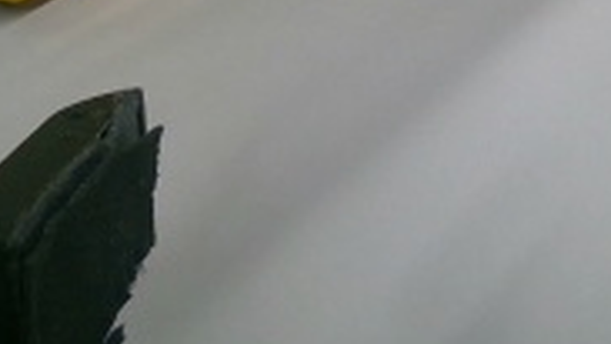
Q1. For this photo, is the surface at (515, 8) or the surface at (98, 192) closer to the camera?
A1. I'd say the surface at (98, 192).

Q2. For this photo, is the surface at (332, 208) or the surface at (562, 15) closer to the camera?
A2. I'd say the surface at (332, 208).

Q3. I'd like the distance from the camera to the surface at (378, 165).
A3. That's 0.209 m.

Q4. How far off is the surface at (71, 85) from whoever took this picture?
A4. The camera is 0.231 m from the surface at (71, 85).

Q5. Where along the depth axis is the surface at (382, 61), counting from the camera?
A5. Around 0.230 m.

